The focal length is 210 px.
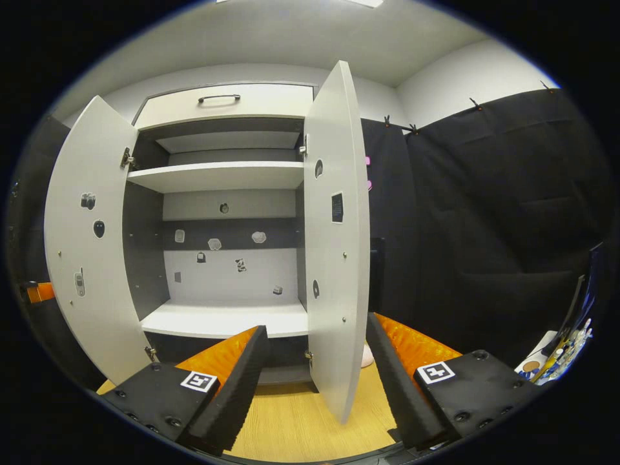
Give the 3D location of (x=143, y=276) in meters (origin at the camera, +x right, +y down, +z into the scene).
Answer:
(-0.501, 0.147, 0.459)

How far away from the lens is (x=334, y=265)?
11.46 inches

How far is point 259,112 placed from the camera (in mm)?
417

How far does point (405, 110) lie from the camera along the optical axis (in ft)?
4.901

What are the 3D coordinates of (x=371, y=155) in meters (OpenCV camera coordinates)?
(0.329, -0.468, 1.007)

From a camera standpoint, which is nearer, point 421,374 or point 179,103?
point 421,374

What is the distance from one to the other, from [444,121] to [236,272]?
1.393m

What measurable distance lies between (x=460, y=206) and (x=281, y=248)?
0.916m

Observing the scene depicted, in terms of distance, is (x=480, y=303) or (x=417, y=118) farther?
(x=417, y=118)

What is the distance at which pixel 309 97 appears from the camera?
0.457 metres

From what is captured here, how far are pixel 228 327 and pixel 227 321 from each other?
36 millimetres

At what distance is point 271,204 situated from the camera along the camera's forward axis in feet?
2.403

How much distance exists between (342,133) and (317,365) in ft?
1.760

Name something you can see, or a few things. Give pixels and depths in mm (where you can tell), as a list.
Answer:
- floor [296,420]
- closed drawer [226,102]: 394 mm
- white shoe cabinet [220,175]: 484 mm

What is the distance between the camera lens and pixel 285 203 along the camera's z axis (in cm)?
74.5

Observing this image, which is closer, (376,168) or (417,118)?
(376,168)

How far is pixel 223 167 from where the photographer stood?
42.1cm

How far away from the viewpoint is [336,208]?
28.2 cm
